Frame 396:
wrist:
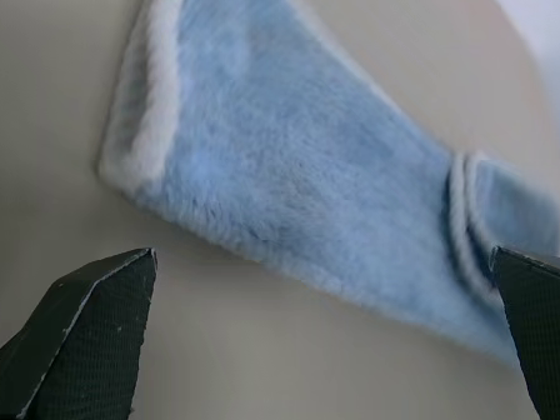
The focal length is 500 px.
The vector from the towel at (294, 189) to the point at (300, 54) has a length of 6.1 cm.
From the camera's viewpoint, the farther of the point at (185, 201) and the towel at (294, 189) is the towel at (294, 189).
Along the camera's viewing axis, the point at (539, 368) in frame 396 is 8.4 cm out.
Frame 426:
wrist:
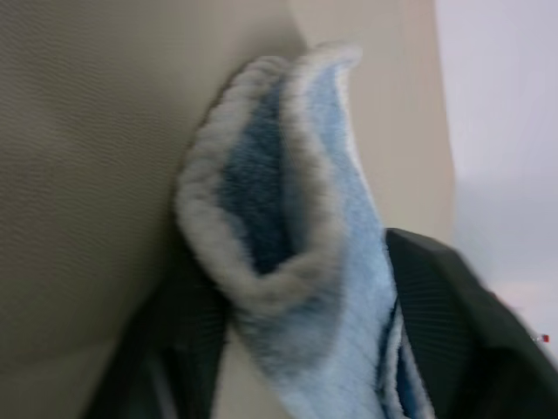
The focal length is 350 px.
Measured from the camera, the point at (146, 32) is 7.2 cm away.
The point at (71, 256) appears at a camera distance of 6.5 cm.
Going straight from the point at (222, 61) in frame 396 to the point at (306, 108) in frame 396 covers 4.1 cm.
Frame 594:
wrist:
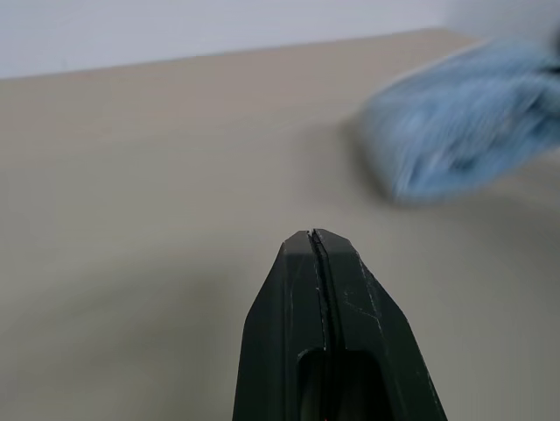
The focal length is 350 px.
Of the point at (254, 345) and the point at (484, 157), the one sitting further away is the point at (484, 157).
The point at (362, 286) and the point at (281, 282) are 1.6 cm apart.
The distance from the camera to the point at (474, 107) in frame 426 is 53.1 cm.
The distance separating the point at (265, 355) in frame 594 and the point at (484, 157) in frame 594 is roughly 22.3 cm.
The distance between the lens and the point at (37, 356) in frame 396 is 6.1 cm.
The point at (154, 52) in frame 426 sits 7.4 cm from the camera.
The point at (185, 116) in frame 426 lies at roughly 8.1 cm from the camera.
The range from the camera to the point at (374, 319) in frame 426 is 14.8 cm.
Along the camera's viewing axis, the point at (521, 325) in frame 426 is 6.5 cm out.
